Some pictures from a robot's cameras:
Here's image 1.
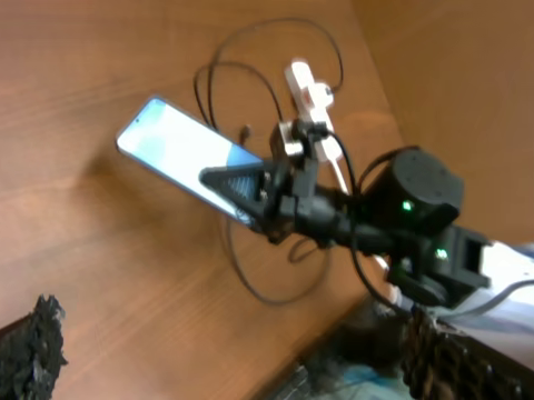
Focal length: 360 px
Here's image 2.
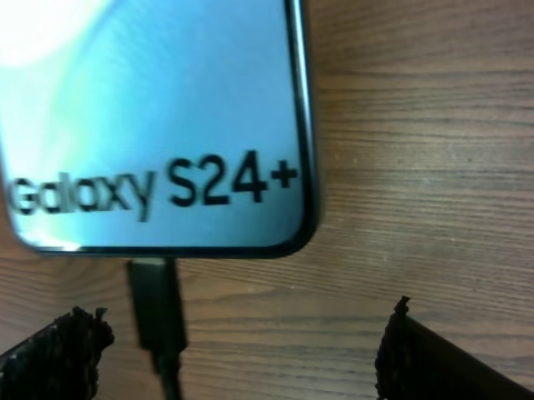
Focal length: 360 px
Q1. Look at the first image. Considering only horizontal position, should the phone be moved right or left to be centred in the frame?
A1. Right

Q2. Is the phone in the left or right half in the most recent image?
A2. Left

